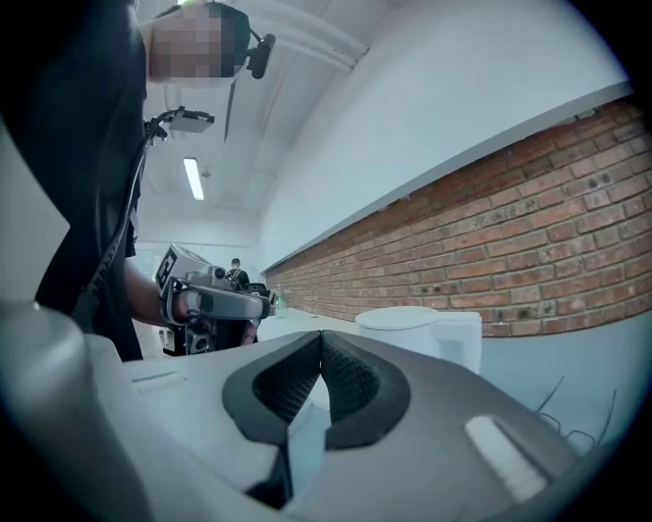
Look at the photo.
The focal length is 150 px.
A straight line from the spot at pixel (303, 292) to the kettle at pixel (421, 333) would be 1.63 metres long.
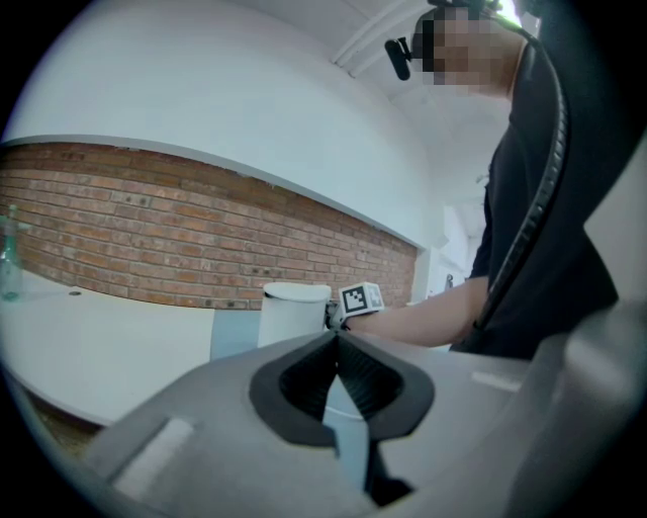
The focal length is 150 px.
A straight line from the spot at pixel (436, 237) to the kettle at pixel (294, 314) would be 2.07 metres long.
